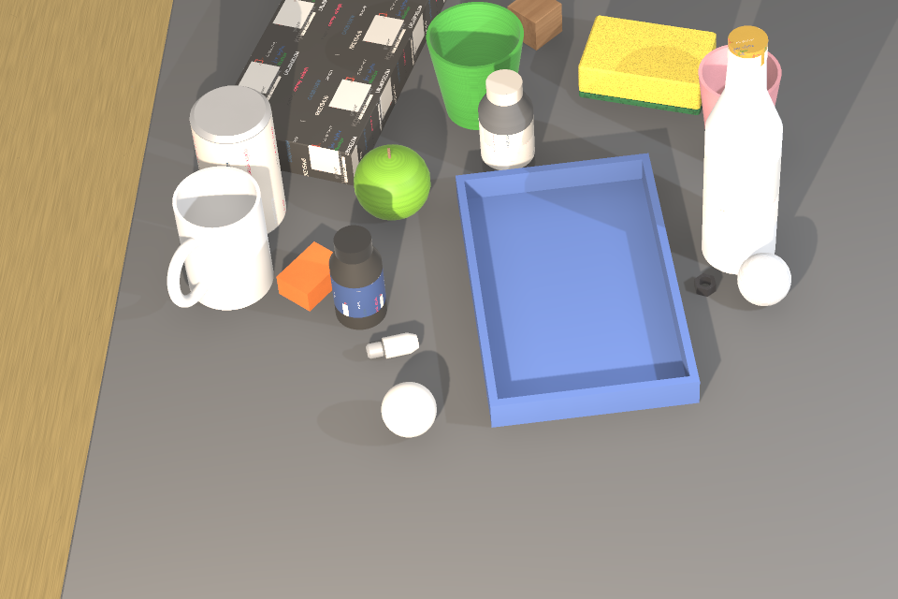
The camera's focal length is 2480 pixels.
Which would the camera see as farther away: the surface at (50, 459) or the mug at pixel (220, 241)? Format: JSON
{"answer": "surface at (50, 459)"}
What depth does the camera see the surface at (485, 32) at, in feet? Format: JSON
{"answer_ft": 7.0}
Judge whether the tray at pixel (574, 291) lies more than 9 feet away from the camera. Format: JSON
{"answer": false}
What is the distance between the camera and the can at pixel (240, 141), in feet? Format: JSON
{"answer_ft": 6.5}
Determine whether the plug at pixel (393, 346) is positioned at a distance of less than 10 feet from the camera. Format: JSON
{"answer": true}
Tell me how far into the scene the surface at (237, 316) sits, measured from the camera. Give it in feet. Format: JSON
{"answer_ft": 6.6}
